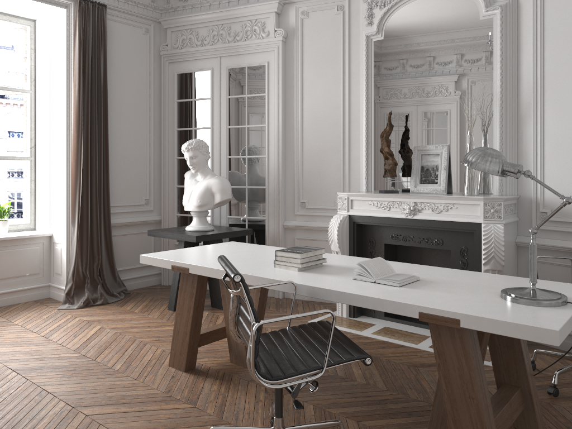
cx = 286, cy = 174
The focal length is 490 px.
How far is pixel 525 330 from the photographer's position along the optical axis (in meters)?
1.85

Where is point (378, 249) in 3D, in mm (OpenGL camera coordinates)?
(837, -679, -4470)

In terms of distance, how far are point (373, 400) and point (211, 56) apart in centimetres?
402

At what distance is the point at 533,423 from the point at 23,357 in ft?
10.8

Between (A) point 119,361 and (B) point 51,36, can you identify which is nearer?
(A) point 119,361

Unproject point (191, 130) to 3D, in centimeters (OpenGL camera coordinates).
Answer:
(-109, 50, -570)

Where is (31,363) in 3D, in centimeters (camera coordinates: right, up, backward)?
(-176, -131, -342)

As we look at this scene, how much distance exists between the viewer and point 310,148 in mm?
5158

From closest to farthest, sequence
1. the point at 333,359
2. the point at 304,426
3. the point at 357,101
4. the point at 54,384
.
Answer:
the point at 333,359 → the point at 304,426 → the point at 54,384 → the point at 357,101

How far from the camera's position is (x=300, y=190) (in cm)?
519

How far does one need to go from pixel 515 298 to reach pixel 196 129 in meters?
4.19

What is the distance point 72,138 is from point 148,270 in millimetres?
1779

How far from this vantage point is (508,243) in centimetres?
380

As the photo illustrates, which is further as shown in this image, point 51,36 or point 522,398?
point 51,36

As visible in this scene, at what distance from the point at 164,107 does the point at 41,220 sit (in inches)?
72.8

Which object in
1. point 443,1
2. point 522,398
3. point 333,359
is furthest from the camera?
point 443,1

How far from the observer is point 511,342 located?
101 inches

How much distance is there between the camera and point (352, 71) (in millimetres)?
4974

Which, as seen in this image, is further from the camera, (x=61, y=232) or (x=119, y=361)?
(x=61, y=232)

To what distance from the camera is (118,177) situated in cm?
552

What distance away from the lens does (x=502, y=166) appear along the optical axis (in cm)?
229

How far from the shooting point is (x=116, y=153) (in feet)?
18.0

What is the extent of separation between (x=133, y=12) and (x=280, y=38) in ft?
5.88
